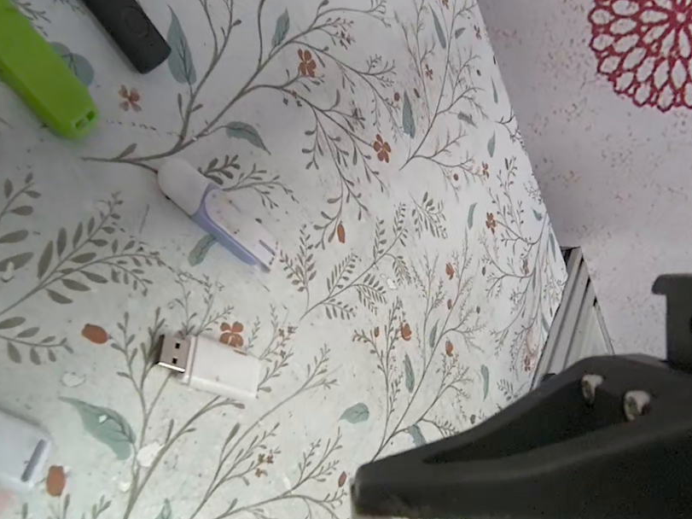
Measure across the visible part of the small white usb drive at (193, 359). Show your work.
True size ≈ 4.5 cm
Edges: (158, 349), (259, 379)
Apparent size = sqrt((259 - 158)^2 + (379 - 349)^2) = 105 px
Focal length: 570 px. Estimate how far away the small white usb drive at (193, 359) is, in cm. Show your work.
Distance from the camera = focal length * true size / apparent size = 570 * 4.5 / 105 = 24.4 cm
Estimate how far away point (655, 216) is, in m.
0.689
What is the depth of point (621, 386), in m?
0.131
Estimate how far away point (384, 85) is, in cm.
39.0
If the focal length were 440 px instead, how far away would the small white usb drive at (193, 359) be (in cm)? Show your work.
Distance from the camera = focal length * true size / apparent size = 440 * 4.5 / 105 = 18.9 cm
